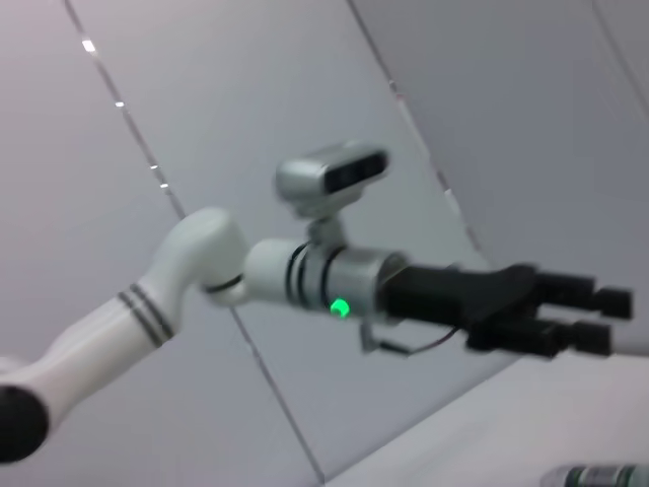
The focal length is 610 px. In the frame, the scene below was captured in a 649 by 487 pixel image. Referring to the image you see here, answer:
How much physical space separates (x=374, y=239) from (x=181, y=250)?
1.470 feet

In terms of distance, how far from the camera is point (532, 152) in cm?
79.2

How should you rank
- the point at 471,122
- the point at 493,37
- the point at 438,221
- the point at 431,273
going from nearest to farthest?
the point at 431,273, the point at 493,37, the point at 471,122, the point at 438,221

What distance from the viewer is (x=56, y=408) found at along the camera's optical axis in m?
0.492

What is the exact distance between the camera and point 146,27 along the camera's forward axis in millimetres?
889

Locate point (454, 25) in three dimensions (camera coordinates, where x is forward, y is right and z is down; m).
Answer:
(0.814, 0.163, -0.289)

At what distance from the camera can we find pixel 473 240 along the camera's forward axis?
98.3 cm

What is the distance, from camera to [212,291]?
0.581 metres

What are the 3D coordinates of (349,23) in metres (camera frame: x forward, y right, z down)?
(0.983, 0.029, -0.353)

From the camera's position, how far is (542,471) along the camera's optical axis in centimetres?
63.3

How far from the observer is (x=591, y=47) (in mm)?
656

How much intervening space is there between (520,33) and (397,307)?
0.421 m

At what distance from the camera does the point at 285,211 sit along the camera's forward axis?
0.918 metres

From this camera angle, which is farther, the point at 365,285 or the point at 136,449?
the point at 136,449

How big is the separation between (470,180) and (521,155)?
0.408 feet

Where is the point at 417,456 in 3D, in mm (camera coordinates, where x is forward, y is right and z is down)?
(816, 114, 279)

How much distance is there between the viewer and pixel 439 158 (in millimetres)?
969

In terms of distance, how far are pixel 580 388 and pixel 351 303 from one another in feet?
1.376

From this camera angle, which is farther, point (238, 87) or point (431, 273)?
point (238, 87)

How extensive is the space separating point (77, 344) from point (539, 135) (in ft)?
1.897

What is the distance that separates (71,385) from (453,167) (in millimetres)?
643

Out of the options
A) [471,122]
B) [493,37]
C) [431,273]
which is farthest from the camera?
[471,122]

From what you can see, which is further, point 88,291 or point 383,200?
point 383,200
